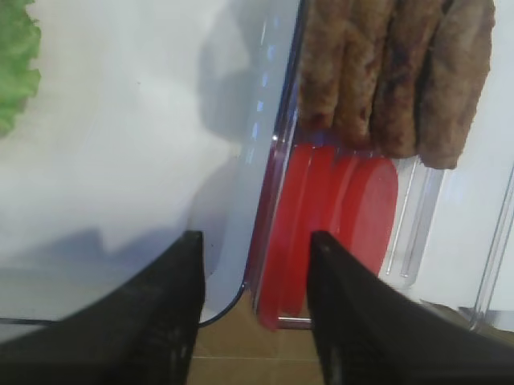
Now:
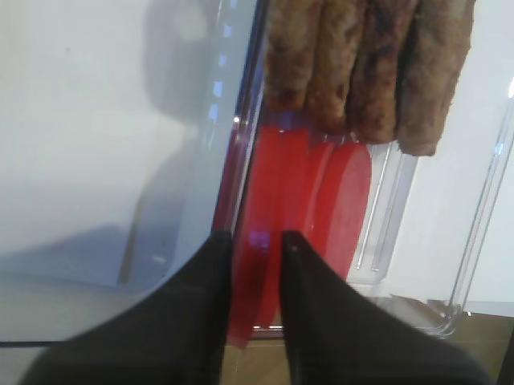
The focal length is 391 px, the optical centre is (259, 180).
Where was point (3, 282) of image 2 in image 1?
[82, 274]
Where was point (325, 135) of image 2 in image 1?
[354, 151]
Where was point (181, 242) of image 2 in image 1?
[226, 244]
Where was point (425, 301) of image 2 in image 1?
[454, 308]
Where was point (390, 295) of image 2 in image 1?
[420, 300]
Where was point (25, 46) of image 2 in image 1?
[105, 81]
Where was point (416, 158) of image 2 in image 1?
[441, 172]
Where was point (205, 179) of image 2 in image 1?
[247, 189]
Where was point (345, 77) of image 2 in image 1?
[367, 102]
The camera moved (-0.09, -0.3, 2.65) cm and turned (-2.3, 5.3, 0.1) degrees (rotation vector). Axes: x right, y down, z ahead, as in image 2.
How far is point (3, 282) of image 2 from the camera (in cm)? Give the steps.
Same point in image 1: (82, 274)
Lens distortion: small
Without the rotation = (82, 274) rotated by (2.3, -5.3, -0.1) degrees = (38, 262)
Disparity in x = 38 - 3 = 35 px
Pixels from centre = 38 - 259 = -221 px
Depth = (focal length * move right - pixels from centre * move ahead) / disparity = (391 * (-0.09) - (-221) * 2.65) / 35 = (-35.19 - (-585.65)) / 35 = 550.46 / 35 = 15.7 cm
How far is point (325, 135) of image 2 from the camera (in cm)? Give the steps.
Same point in image 1: (354, 151)
Lens distortion: small
Without the rotation = (354, 151) rotated by (2.3, -5.3, -0.1) degrees = (317, 136)
Disparity in x = 317 - 325 = -8 px, too small to triangulate
Depth: about 16.4 cm
